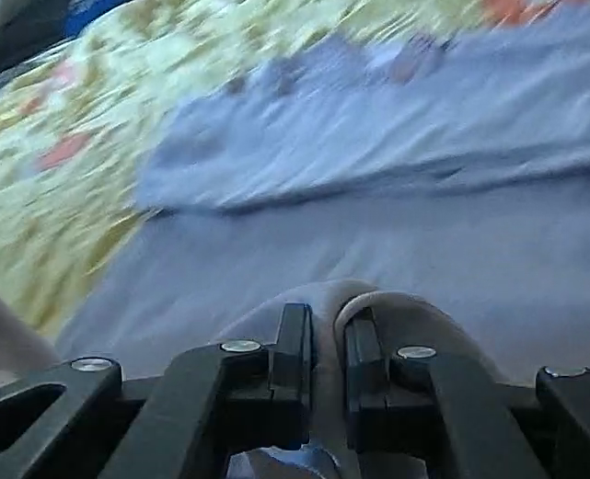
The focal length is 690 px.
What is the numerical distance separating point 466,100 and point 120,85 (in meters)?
0.424

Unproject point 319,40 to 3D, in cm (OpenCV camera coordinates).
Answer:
(2.1, -17.1, 57.6)

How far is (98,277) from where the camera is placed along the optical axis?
407 mm

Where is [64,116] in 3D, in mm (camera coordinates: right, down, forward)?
(-240, -123, 676)

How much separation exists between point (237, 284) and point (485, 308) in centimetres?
13.5

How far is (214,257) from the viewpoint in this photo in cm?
37.4

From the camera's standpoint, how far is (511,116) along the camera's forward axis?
361 mm

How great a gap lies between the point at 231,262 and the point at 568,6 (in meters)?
0.287

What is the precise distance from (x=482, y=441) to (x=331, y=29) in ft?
1.780

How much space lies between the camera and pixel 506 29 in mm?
445

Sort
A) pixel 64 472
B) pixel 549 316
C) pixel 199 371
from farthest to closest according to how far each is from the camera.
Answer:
pixel 549 316 > pixel 199 371 > pixel 64 472

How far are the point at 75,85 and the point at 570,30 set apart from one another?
536 mm

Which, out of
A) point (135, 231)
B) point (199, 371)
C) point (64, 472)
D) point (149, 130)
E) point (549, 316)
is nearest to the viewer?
point (64, 472)

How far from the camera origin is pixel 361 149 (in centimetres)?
39.9

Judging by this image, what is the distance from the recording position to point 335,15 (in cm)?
60.2

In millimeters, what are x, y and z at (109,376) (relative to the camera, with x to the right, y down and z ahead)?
(-24, 18, 87)

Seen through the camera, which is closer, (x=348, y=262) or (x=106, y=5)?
(x=348, y=262)

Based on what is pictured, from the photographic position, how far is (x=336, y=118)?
0.442 metres

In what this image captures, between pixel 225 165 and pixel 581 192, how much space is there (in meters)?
0.235

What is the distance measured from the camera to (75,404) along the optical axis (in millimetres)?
79

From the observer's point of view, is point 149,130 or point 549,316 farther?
point 149,130

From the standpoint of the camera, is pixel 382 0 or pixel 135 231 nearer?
pixel 135 231

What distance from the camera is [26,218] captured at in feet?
1.732
